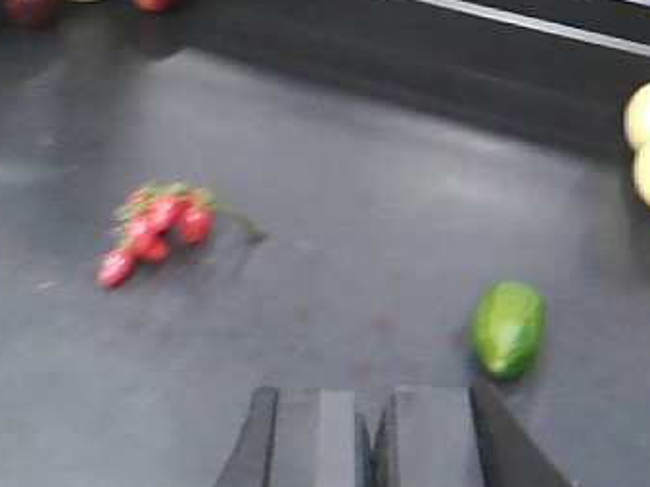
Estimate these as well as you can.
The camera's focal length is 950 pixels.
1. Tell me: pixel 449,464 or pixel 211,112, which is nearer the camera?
Pixel 449,464
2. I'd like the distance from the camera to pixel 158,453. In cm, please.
~61.3 cm
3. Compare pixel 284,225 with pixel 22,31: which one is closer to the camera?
Pixel 284,225
